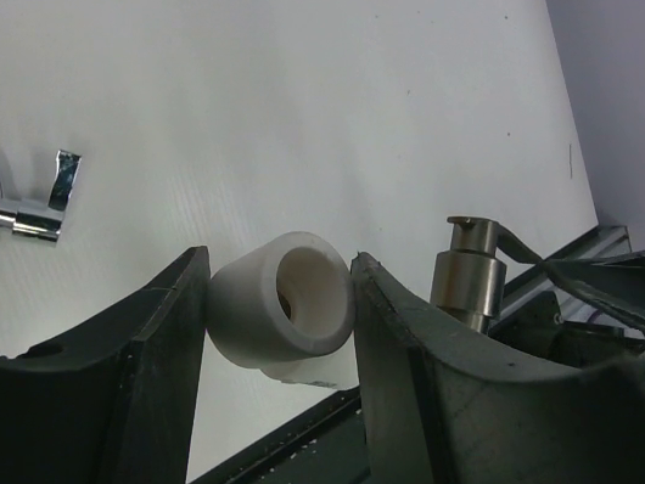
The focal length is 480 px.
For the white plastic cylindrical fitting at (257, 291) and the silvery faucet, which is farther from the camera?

The silvery faucet, I'd say.

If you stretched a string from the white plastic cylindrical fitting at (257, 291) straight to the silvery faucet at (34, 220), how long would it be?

About 24.6 centimetres, straight-line.

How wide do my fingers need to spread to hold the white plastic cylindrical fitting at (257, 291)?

I'd put it at 4.1 centimetres.

